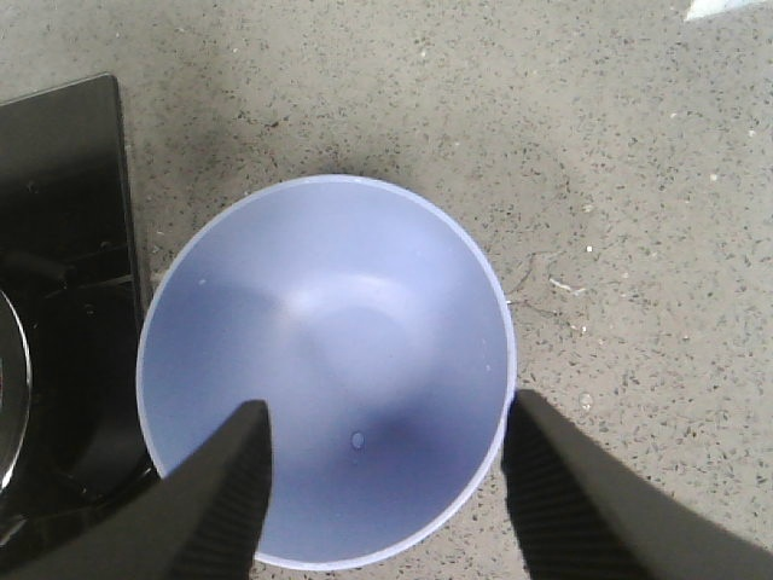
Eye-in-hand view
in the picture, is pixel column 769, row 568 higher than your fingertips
no
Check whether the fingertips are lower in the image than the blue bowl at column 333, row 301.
yes
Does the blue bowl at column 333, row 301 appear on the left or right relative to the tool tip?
left
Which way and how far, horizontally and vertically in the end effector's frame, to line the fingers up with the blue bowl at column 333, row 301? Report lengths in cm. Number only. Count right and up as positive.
-2.8, -4.9
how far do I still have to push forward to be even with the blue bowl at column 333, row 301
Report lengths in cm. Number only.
18.5
